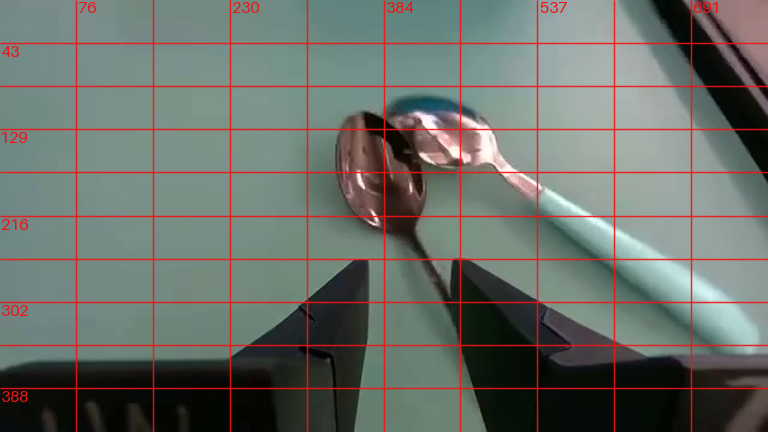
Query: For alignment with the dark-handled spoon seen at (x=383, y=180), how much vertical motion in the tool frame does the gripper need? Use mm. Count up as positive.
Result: 11
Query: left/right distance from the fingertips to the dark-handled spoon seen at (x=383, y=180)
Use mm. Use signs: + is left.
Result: 11
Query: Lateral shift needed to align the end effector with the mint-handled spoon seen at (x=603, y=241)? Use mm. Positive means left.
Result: -87
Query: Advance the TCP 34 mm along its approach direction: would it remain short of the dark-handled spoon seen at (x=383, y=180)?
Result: Yes.
